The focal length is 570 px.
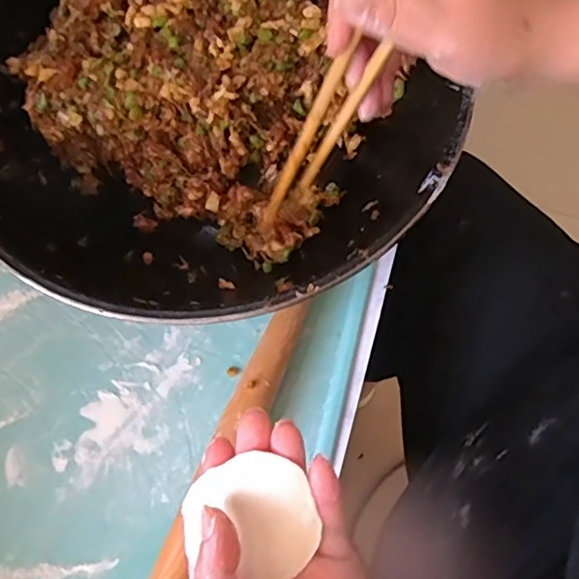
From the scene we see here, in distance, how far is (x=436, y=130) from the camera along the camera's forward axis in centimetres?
40.5

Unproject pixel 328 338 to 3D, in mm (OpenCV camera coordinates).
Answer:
(27, 32, 377)

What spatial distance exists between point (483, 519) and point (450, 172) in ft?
0.603

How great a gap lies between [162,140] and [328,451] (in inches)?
8.90

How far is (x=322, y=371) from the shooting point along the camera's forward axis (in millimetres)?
372

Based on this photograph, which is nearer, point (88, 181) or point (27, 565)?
point (27, 565)

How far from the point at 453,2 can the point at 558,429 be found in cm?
22.8

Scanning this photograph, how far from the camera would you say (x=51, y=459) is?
36.4 cm

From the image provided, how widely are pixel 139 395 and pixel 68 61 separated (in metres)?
0.214

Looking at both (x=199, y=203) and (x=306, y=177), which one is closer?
(x=306, y=177)

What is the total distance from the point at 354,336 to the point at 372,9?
0.677 feet

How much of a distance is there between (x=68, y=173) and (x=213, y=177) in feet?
0.320

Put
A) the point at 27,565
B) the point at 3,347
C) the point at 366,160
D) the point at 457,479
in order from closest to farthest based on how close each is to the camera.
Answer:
1. the point at 457,479
2. the point at 27,565
3. the point at 3,347
4. the point at 366,160

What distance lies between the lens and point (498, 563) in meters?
0.274

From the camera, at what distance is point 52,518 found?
35.6 cm

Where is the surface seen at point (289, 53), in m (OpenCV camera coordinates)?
(0.000, -0.151, 0.355)

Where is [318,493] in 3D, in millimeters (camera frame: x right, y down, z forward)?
(13, 89, 255)

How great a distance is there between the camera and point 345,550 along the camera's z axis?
0.257 metres

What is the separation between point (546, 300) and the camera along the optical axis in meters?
0.413

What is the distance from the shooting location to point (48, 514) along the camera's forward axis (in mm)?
357

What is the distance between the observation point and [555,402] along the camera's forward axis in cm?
32.5

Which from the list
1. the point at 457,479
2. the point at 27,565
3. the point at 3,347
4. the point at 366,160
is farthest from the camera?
the point at 366,160
